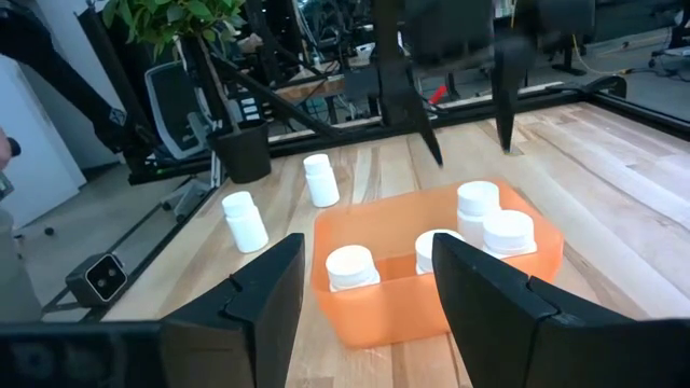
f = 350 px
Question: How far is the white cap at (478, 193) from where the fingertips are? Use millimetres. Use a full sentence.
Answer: The white cap at (478, 193) sits 192 millimetres from the gripper's fingertips.

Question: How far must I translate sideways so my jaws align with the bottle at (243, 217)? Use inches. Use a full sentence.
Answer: The lateral move that lines the hand up with the bottle at (243, 217) is 5.3 inches to the left.

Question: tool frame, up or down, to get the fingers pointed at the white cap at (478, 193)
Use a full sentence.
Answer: For pointing at the white cap at (478, 193), the required vertical shift in gripper coordinates is down.

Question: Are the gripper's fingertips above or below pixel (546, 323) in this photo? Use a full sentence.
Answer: The gripper's fingertips appear above pixel (546, 323) in the photo.

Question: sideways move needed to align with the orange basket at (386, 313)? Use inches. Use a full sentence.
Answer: For the fingers to line up with the orange basket at (386, 313), the hand should shift 0.8 inches to the right.

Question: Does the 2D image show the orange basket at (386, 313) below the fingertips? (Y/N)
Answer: Y.

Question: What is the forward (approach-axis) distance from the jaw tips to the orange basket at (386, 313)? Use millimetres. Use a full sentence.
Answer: To be level with the orange basket at (386, 313), the gripper must still advance 112 millimetres.

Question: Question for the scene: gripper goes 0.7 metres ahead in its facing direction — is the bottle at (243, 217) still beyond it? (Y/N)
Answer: N

